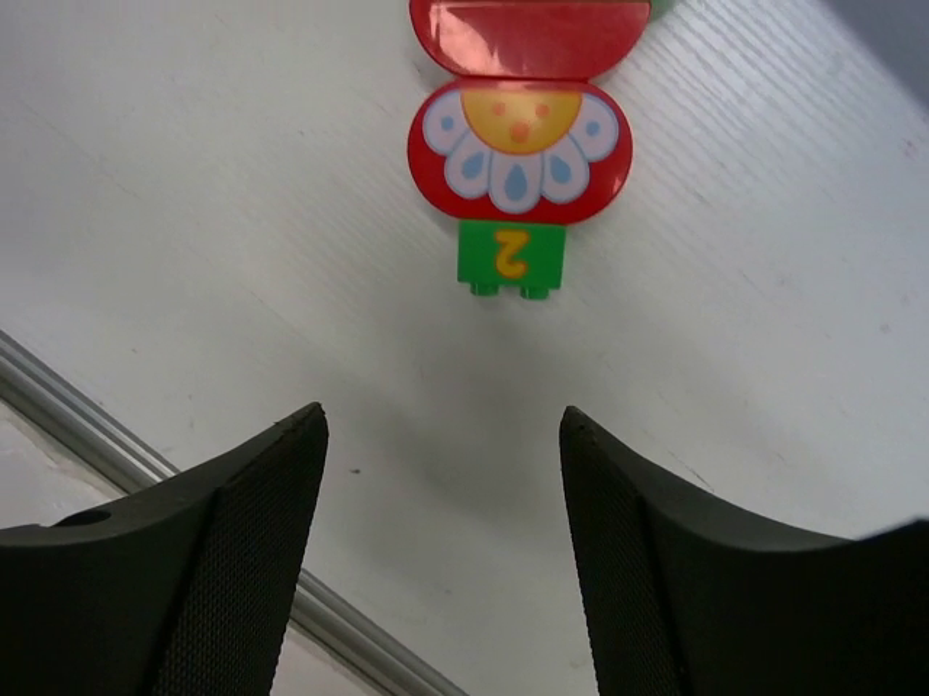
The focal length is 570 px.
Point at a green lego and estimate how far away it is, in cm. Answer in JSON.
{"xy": [517, 254], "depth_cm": 16.9}
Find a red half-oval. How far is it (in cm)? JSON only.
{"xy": [530, 39], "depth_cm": 15.0}
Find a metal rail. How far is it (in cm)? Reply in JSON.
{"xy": [34, 390], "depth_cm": 25.3}
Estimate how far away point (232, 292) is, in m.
0.222
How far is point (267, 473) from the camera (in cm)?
10.8
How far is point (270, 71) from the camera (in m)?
0.192
